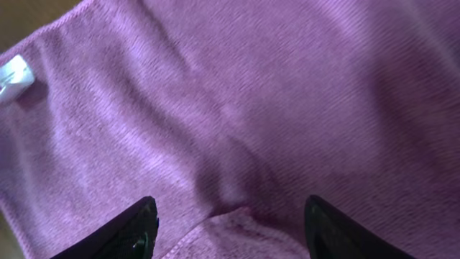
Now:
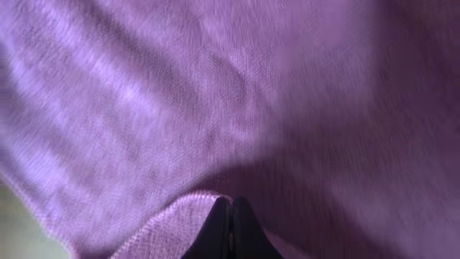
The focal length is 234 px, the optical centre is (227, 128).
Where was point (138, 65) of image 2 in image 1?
[163, 139]
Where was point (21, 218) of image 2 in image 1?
out of view
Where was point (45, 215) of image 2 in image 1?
out of view
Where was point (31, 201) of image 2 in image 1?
out of view
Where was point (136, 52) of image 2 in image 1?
[162, 129]
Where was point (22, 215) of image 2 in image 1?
out of view
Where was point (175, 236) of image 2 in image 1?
out of view
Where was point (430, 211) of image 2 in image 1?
out of view
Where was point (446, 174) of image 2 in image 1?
out of view
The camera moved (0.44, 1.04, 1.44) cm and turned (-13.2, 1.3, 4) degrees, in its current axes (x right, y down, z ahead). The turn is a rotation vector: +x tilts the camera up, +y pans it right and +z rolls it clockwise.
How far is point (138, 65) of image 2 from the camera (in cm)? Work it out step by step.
Match in image 1: (163, 139)
Lens distortion: small
Without the rotation = (163, 139) rotated by (13.2, -1.3, -4) degrees = (155, 89)
Disparity in y = 89 − 65 = 24 px
Pixels from centre = 89 − 128 = -39 px
Depth = (focal length × move down − pixels from centre × move ahead) ÷ disparity = (234 × 1.04 − (-39) × 1.44) ÷ 24 = (243.36 − (-56.16)) ÷ 24 = 299.52 ÷ 24 = 12.5 cm
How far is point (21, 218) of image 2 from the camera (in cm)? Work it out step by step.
Match in image 1: out of view, so can't triangulate
Depth by eye ≈ 14.5 cm
